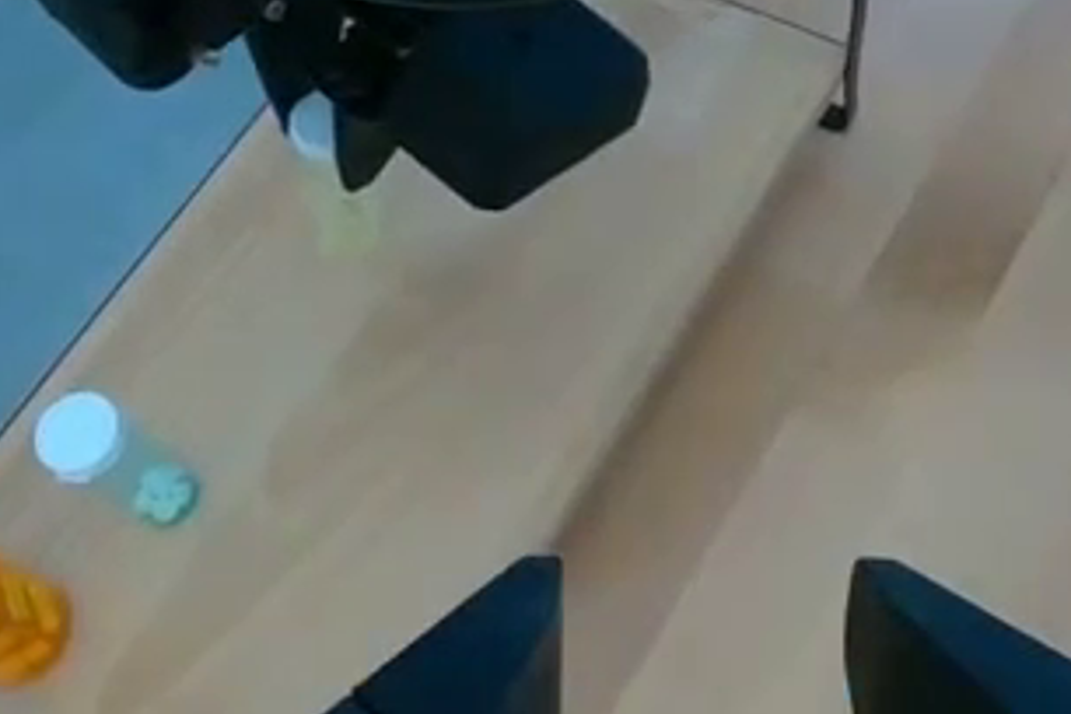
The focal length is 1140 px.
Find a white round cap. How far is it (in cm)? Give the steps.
Pixel: (82, 421)
Opposite edges: (36, 437), (124, 437)
Span in pixels = 124 − 36 = 88 px
Physical span ≈ 2.7 cm
Depth = focal length × physical span ÷ span in pixels = 1140 × 2.7 ÷ 88 = 35.0 cm
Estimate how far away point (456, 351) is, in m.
0.410
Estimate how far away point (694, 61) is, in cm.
44.5
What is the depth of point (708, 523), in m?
0.423
